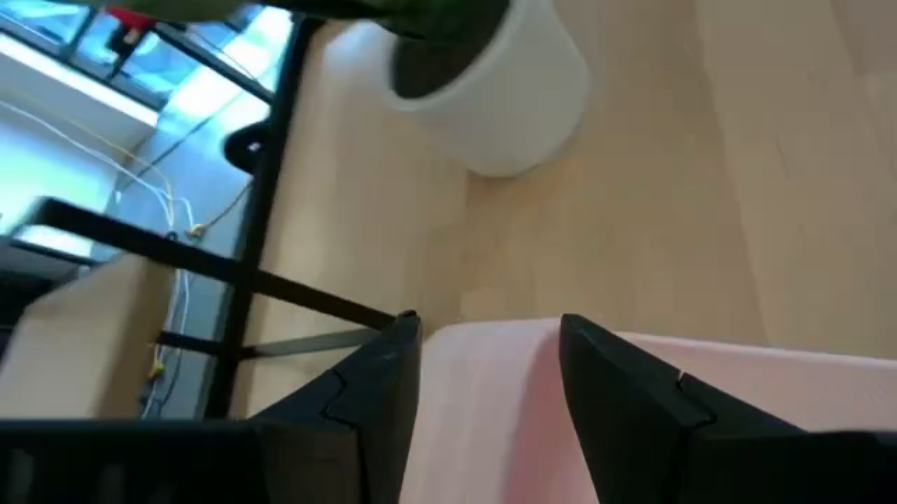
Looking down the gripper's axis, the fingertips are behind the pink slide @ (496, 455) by 65 millimetres.
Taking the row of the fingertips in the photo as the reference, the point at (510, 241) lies above it.
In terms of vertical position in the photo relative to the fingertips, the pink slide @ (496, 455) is further down.
